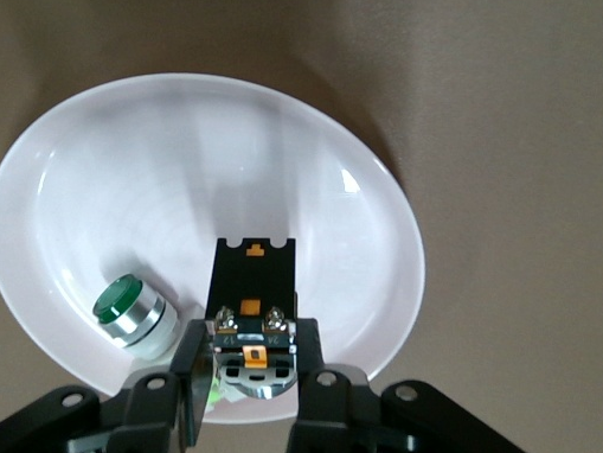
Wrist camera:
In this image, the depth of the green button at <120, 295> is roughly 19 cm.
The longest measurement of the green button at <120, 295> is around 2 cm.
